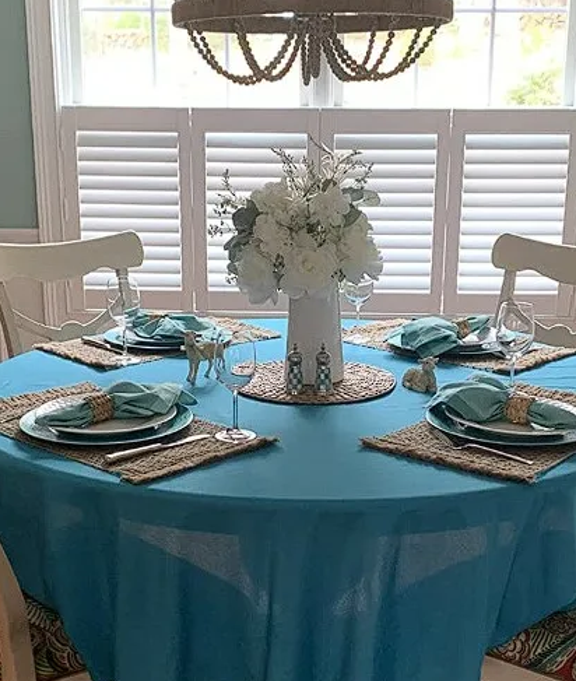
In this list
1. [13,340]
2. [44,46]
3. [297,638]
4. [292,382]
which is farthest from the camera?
[44,46]

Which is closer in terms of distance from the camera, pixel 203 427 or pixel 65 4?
pixel 203 427

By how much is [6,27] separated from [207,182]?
0.92 metres

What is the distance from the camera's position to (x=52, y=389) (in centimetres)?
222

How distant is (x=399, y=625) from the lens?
1.69 meters

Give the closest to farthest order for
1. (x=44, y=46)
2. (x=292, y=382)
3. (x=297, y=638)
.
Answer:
(x=297, y=638)
(x=292, y=382)
(x=44, y=46)

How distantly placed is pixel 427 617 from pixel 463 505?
0.66 ft

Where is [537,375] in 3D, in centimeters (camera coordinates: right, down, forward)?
(57, 8, 235)

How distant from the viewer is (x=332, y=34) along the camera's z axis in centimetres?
215

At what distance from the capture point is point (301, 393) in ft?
7.11

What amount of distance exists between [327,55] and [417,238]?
5.54 feet

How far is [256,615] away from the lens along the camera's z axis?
168cm

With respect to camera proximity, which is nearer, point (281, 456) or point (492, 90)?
point (281, 456)

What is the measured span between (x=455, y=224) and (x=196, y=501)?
2.42 m

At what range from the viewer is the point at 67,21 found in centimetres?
387

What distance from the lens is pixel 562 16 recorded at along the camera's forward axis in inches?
150

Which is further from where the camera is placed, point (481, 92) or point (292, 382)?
point (481, 92)

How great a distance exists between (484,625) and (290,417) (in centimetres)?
56

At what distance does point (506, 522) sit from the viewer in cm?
168

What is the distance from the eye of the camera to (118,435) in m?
1.87

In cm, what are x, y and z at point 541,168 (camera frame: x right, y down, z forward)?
(94, -64, 380)

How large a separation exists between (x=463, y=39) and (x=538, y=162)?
1.78 ft

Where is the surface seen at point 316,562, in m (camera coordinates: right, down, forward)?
(0.05, 0.36, 1.65)
